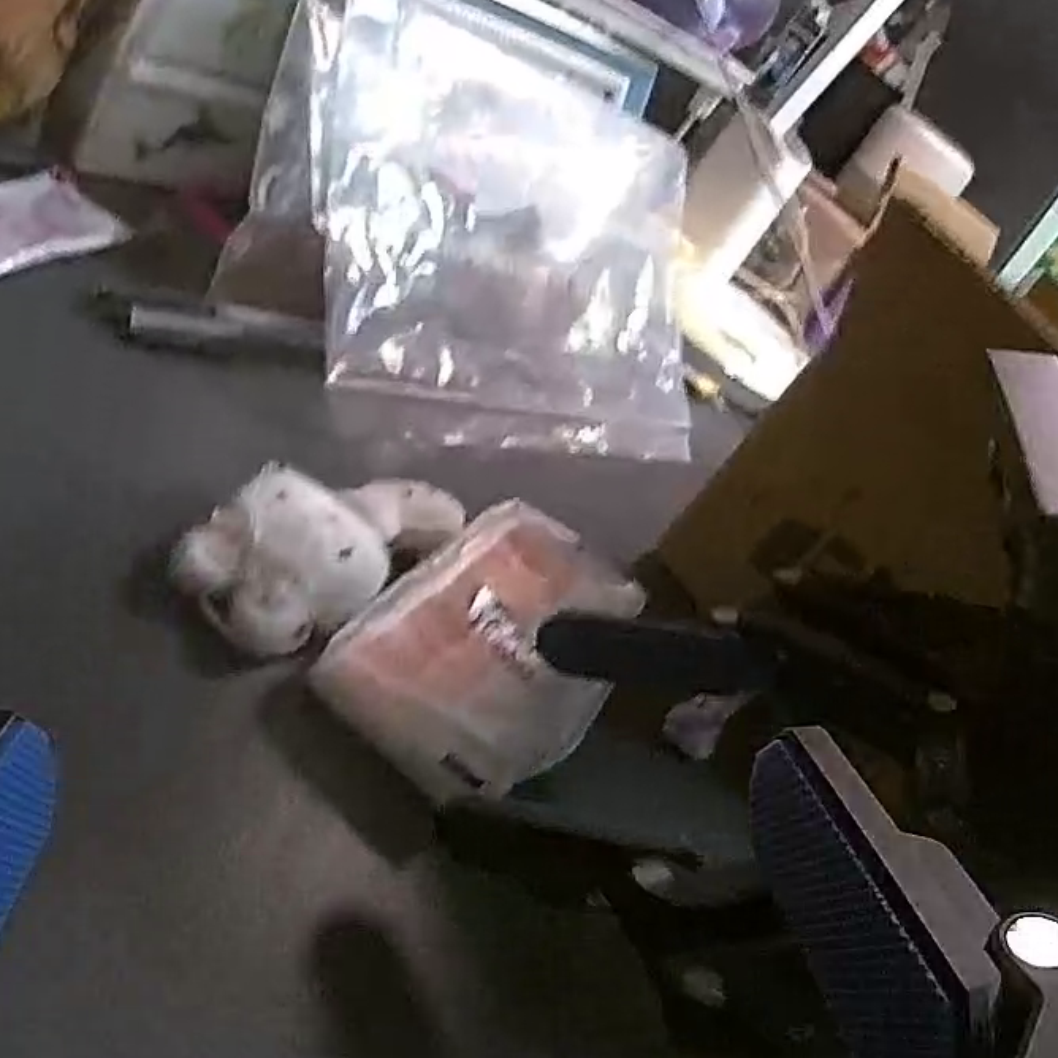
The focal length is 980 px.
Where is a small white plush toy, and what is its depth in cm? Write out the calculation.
Pixel: (292, 555)
Edges: (260, 472), (366, 604)
Size in pixels = √((366 − 260)² + (604 − 472)²) = 169 px
True size ≈ 4.4 cm
Depth = focal length × true size ÷ size in pixels = 980 × 4.4 ÷ 169 = 25.5 cm
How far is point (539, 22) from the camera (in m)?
0.40
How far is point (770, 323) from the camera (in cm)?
65.3
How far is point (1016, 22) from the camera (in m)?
0.63
